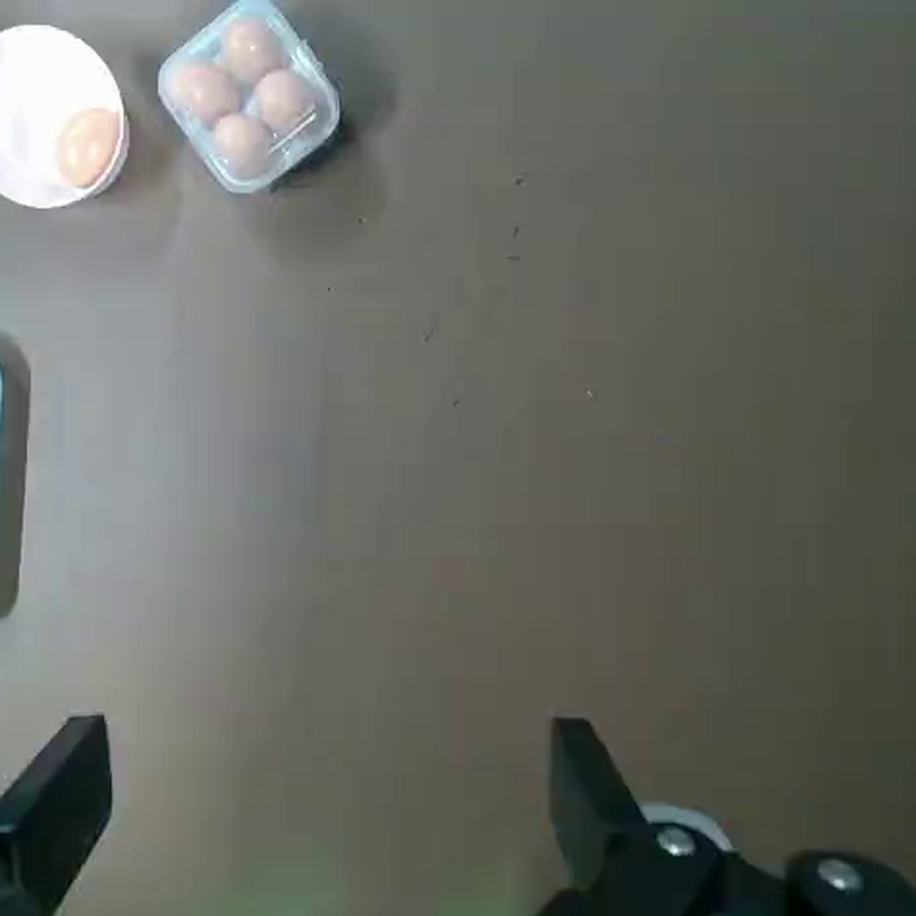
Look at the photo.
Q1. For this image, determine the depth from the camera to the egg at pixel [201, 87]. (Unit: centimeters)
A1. 49.5 cm.

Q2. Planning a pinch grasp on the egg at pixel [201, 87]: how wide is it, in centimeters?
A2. 4.6 cm.

